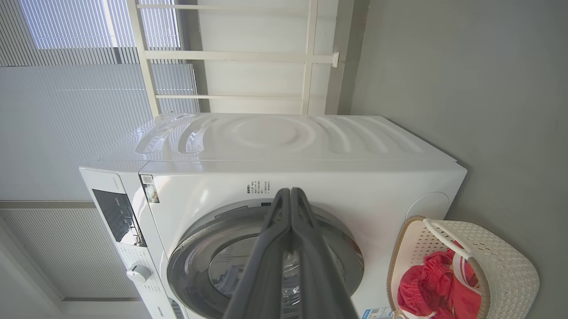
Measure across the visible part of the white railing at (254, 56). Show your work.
Real span ≈ 92.2 cm
Endpoints: (139, 58), (338, 55)
Span in pixels = √((338 - 139)² + (58 - 55)²) = 199 px
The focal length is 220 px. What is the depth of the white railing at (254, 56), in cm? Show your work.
Depth = focal length · real span / span in pixels = 220 · 92.2 / 199 = 101.9 cm
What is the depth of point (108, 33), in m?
1.022
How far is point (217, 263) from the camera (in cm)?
50.8
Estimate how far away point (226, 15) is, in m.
1.019
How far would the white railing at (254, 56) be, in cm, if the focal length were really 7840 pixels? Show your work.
Depth = focal length · real span / span in pixels = 7840 · 92.2 / 199 = 3632.4 cm
